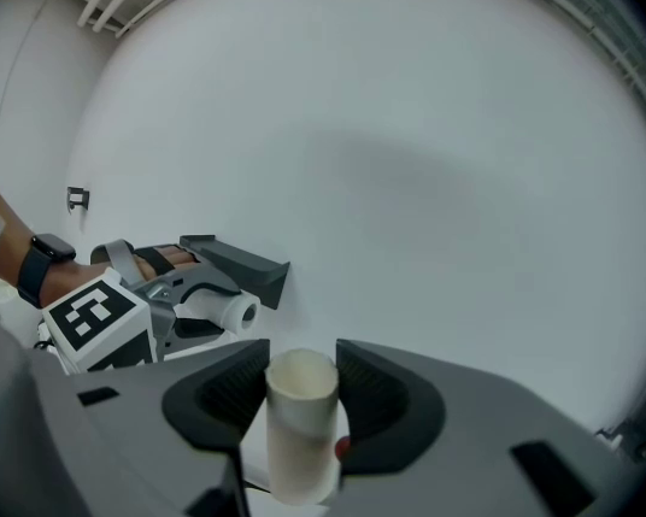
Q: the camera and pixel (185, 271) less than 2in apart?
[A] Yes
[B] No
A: [B]
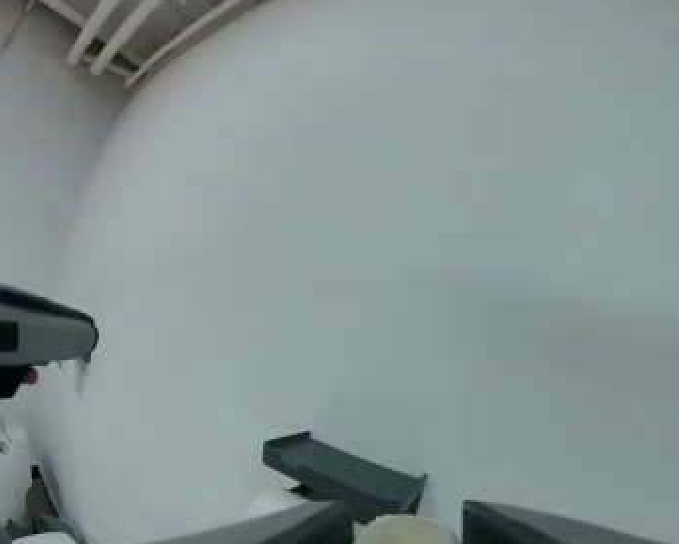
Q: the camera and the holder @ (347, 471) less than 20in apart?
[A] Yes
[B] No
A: [A]
